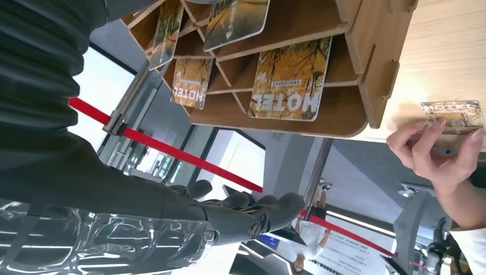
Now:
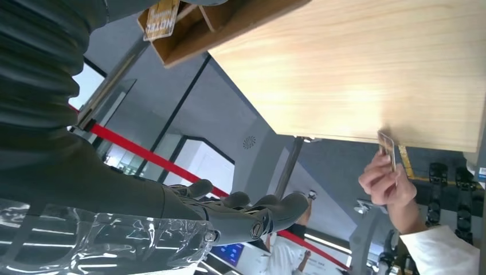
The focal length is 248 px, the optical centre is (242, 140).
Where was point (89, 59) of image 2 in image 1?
[120, 60]
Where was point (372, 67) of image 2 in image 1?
[404, 69]
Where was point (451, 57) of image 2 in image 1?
out of view
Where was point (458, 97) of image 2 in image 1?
out of view
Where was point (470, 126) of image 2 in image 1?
out of view
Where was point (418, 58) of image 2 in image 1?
[466, 57]
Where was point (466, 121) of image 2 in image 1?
out of view
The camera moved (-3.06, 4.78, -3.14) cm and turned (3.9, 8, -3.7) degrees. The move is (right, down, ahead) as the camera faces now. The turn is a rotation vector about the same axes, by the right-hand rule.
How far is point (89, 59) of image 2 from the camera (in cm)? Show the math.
Match in image 1: (120, 60)
Lens distortion: small
With the camera's turn undone = (120, 60) rotated by (-3.9, -8, 3.7) degrees = (82, 63)
Parallax in x = 82 - 89 = -7 px, too small to triangulate
Depth: about 205.8 cm
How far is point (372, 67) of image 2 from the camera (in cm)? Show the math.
Match in image 1: (404, 69)
Lens distortion: small
With the camera's turn undone = (404, 69) rotated by (-3.9, -8, 3.7) degrees = (360, 100)
Parallax in y = 100 - 67 = 33 px
Pixels from centre = 100 - 140 = -40 px
Depth = (focal length * move down - pixels from centre * move ahead) / parallax = (248 * 4.78 - (-40) * (-3.14)) / 33 = (1185.44 - 125.6) / 33 = 1059.84 / 33 = 32.1 cm
